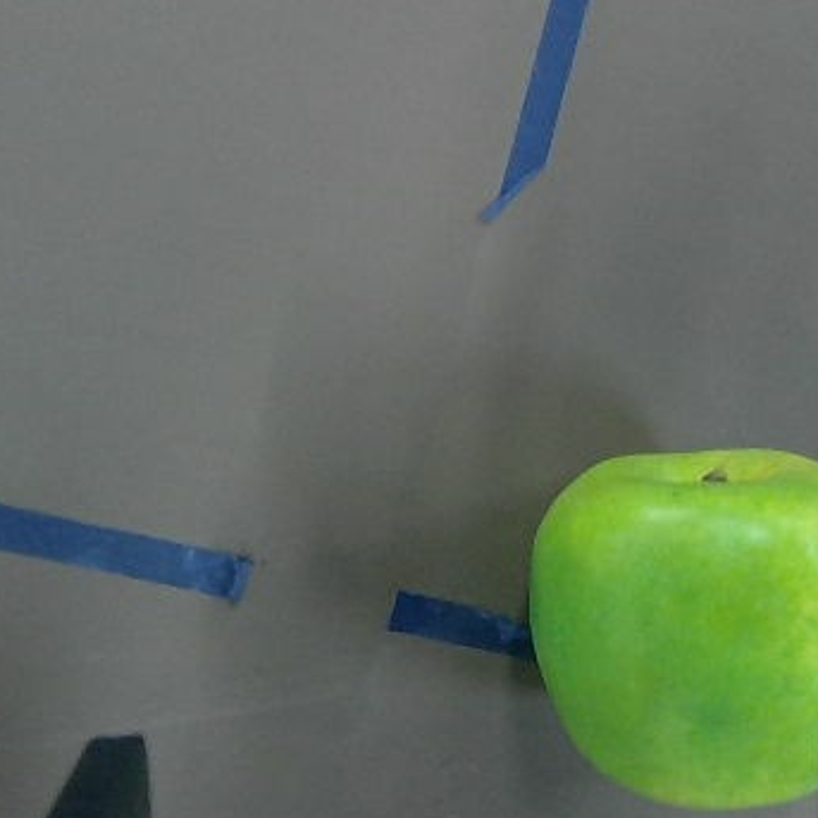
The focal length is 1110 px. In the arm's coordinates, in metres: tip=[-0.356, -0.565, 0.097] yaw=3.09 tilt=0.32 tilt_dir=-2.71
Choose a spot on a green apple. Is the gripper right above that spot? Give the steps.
Green apple: pixel (716, 602)
Going straight down, the gripper lands at: (321, 615)
Offset right in the image ≈ 0.068 m
Offset up in the image ≈ 0.009 m
Image right, in the arm's axes = (cos(yaw), sin(yaw)) = (cos(3.09), sin(3.09)) = (-0.999, 0.052)
Image up, in the arm's axes = (-sin(yaw), cos(yaw)) = (-0.052, -0.999)
Move = offset right × image right + offset up × image up = 0.068 × (-0.999, 0.052) + 0.009 × (-0.052, -0.999) = (-0.068, -0.005) m
New position = tip + move = (-0.356, -0.565) + (-0.068, -0.005) = (-0.424, -0.570) m
Length of the move = √((-0.068)² + (-0.005)²) = 0.068 m
Lined up (within 0.02 m)? 0.068 ≥ 0.02, so no
